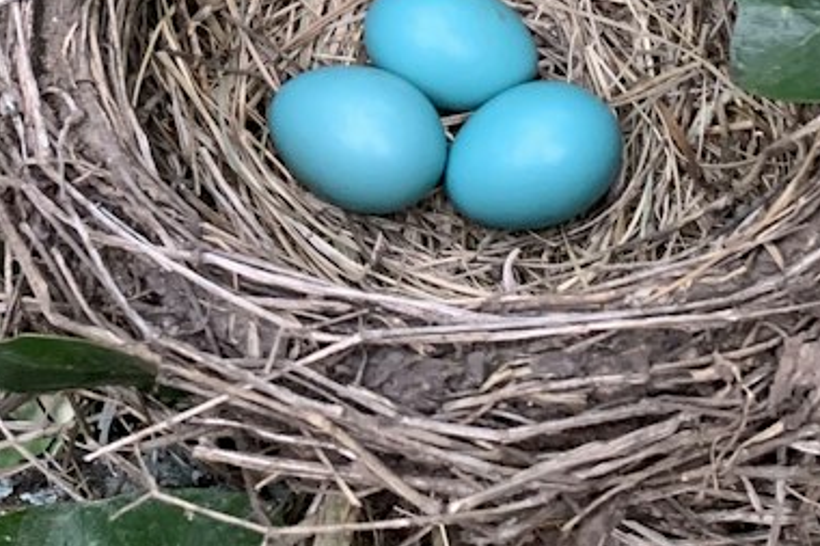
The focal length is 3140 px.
distance camera the blue egg at (359, 139)
In cm, please. Tell me briefly.
The camera is 49.0 cm from the blue egg at (359, 139).
distance camera the spot at (618, 469)
In cm, please. Tell me briefly.
The camera is 38.8 cm from the spot at (618, 469).
distance camera the pale blue egg at (452, 39)
In cm, please. Tell me briefly.
The camera is 50.9 cm from the pale blue egg at (452, 39).
distance camera the spot at (557, 201)
In cm, please. Tell me briefly.
The camera is 49.3 cm from the spot at (557, 201).
distance camera the spot at (529, 212)
In cm, please. Tell me briefly.
The camera is 49.5 cm from the spot at (529, 212).
